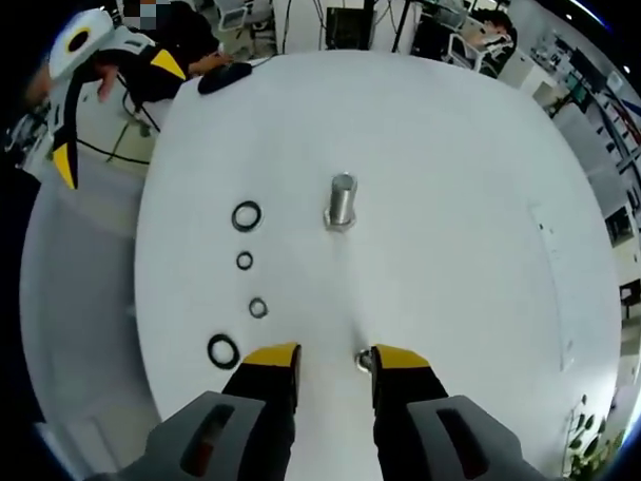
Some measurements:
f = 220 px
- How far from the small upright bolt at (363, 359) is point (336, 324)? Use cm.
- 4.0cm
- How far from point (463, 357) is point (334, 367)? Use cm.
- 13.5cm
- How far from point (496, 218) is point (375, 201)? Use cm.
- 17.2cm
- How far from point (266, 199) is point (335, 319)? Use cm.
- 13.8cm
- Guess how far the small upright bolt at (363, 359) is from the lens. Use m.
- 0.173m
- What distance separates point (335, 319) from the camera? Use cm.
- 18.9cm
